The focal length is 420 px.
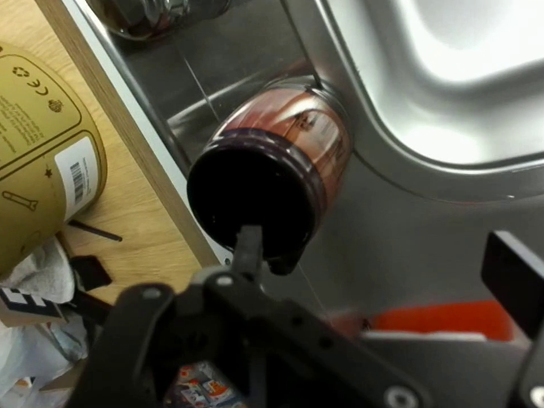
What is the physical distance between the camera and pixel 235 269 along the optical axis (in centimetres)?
12.4

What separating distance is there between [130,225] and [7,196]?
0.136 meters

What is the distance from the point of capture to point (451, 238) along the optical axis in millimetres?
359

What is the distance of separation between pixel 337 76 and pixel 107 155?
0.223 m

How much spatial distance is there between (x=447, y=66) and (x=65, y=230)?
0.430m

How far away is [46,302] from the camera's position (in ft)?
1.788

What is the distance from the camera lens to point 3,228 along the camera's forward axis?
12.05 inches

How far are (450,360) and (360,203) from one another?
283 millimetres

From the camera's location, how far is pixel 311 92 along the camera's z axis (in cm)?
28.8

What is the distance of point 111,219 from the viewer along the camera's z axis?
0.432 m

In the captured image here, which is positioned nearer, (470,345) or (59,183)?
(470,345)

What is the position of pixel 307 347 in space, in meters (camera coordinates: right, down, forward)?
(0.007, 0.029, 0.083)

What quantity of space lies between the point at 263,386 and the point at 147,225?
0.347m

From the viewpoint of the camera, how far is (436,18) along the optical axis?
382mm

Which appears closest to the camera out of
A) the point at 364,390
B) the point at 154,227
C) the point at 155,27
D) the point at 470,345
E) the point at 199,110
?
the point at 364,390

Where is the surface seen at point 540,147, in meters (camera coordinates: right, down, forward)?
(0.201, -0.043, 0.304)

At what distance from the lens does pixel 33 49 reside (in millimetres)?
359

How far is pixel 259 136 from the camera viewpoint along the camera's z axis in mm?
233

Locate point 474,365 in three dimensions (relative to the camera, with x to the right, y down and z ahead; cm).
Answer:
(4.3, 3.4, 8.6)

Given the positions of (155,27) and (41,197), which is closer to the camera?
(155,27)

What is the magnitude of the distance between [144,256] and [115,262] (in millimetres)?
43

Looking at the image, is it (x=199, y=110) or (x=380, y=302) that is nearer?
(x=199, y=110)

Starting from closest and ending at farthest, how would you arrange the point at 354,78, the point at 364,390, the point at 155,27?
the point at 364,390 → the point at 155,27 → the point at 354,78
